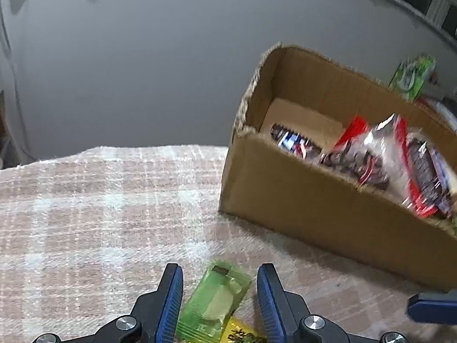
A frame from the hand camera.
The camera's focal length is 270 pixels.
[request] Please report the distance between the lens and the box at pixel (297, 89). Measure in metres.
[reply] In camera coordinates, the box at pixel (297, 89) has a depth of 0.248 m.
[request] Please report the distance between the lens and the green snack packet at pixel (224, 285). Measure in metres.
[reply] In camera coordinates, the green snack packet at pixel (224, 285) has a depth of 0.136 m.
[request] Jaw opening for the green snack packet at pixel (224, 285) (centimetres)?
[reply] The green snack packet at pixel (224, 285) is approximately 2.2 cm in width.
